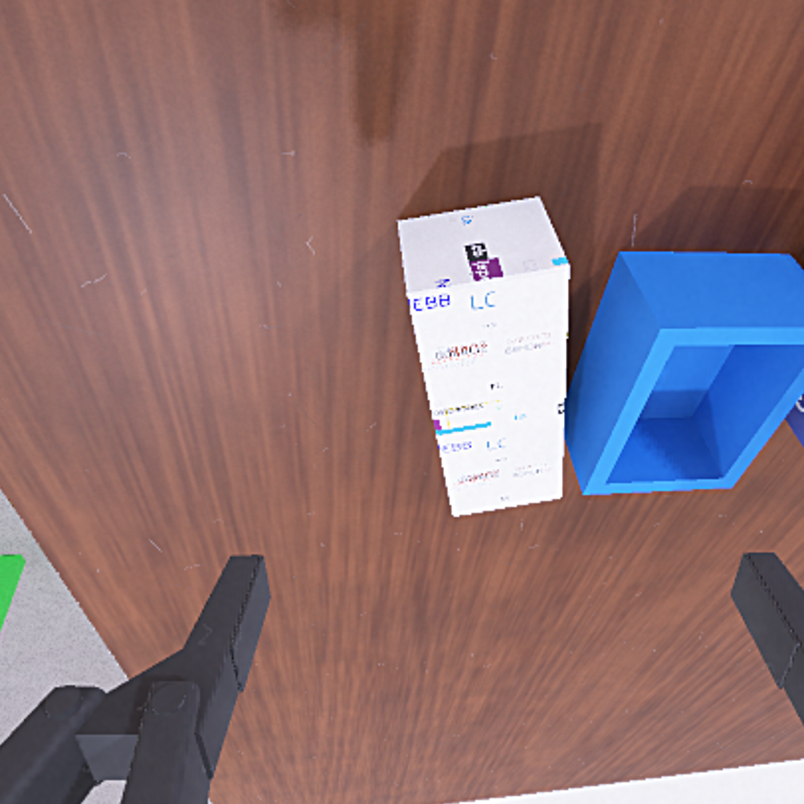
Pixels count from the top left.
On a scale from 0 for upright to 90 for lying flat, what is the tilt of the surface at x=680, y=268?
0°
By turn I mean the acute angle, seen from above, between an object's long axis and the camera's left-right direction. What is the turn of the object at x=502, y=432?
80°
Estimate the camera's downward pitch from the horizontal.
41°
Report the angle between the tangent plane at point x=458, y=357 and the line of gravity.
90°
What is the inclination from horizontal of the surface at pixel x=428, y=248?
90°
